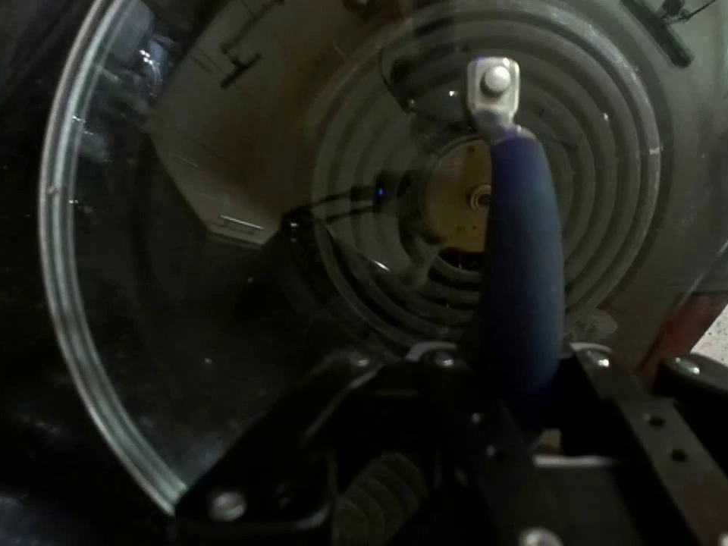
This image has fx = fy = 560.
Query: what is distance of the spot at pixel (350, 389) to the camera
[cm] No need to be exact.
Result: 11 cm
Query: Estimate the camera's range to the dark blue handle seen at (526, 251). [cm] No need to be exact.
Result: 11 cm
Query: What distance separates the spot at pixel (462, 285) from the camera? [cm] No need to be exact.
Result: 30 cm
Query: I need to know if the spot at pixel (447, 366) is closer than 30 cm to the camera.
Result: yes
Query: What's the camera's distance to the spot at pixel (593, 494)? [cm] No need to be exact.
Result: 9 cm
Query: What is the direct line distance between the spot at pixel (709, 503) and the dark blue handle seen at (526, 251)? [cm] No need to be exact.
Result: 6 cm
